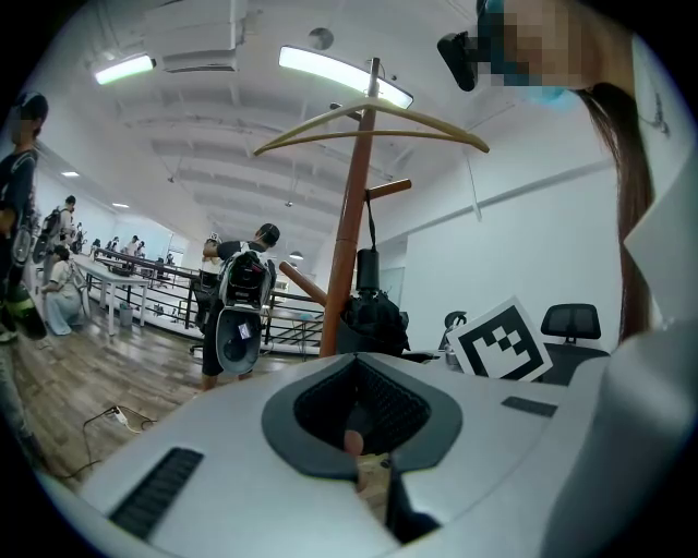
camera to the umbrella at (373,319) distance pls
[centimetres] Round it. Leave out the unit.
18

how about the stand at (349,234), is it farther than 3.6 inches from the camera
yes

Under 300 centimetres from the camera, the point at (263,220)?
no

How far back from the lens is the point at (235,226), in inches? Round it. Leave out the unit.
167

